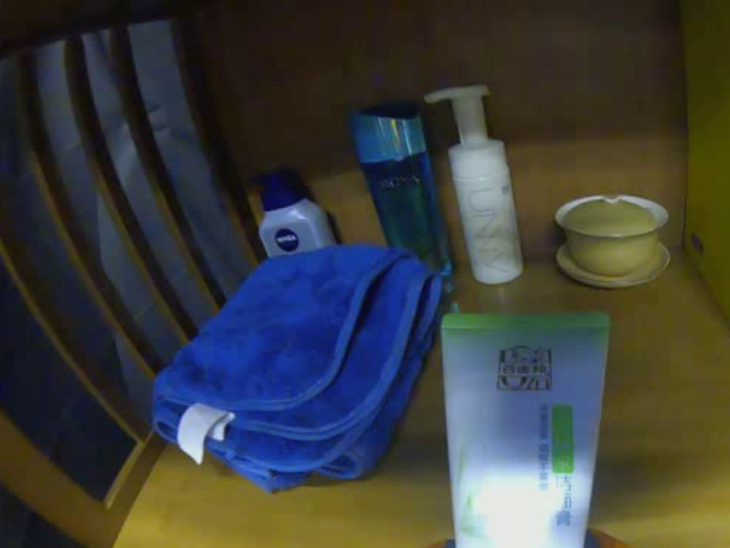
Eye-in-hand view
Which is the more faraway one, the surface at column 647, row 154 or the surface at column 350, row 144?
the surface at column 350, row 144
Locate a blue towel and estimate the distance from the camera (mm).
column 302, row 368, 275 millimetres
